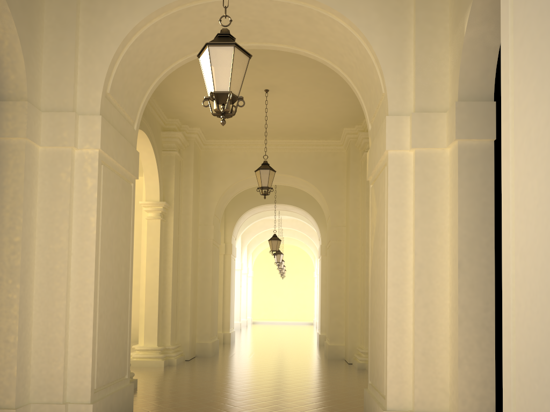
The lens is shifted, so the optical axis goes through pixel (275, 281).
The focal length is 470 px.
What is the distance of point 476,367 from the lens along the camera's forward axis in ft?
17.1

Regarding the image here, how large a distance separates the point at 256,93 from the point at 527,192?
976 cm

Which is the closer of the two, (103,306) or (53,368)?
(53,368)

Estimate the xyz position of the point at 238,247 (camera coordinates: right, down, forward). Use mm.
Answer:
(-2146, -1978, 27847)

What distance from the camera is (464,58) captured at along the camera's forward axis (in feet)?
17.3

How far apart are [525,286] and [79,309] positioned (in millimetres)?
5058

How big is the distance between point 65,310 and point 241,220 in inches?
555

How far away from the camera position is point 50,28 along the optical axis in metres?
5.88

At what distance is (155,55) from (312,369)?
26.0 ft

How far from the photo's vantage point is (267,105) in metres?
11.7

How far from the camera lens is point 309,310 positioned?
134ft

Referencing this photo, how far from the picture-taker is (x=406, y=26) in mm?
5824

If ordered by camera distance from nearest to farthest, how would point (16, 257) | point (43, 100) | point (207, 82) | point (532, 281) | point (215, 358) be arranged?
point (532, 281)
point (207, 82)
point (16, 257)
point (43, 100)
point (215, 358)

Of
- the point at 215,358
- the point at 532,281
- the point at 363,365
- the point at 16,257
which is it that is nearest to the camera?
the point at 532,281

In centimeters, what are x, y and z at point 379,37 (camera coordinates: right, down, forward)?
(130, -302, 583)

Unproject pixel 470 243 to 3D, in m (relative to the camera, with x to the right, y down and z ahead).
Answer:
(2.19, -0.42, 5.28)

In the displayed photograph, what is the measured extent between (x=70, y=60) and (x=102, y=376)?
4008mm

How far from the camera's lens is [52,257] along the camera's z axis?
5.75 meters

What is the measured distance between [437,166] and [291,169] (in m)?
9.10

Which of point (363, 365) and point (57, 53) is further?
point (363, 365)

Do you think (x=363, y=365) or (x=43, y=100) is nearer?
(x=43, y=100)

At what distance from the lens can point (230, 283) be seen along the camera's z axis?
1882cm

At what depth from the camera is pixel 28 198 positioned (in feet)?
18.4
